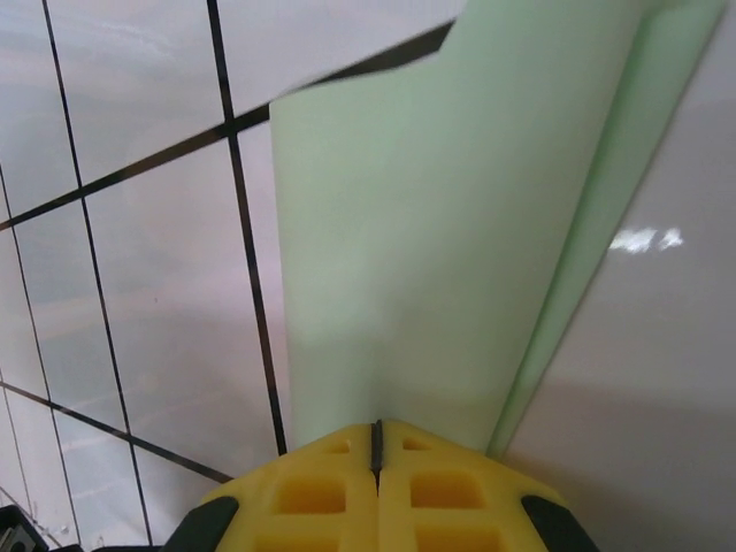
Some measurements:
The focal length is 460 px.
<question>What's the distance to the spot at (105,400) from the camera position, in cm?</question>
<answer>Measured from the camera, the spot at (105,400) is 19.5 centimetres away.</answer>
<question>Where along the depth axis is the spot at (259,406), counting from the camera, in cm?</question>
<answer>The camera is separated from the spot at (259,406) by 12.3 centimetres.</answer>
<question>What's the length of the vector from the spot at (638,265) to the spot at (277,259), in cm?</question>
<answer>The segment joining the spot at (638,265) and the spot at (277,259) has a length of 7.4 centimetres.</answer>
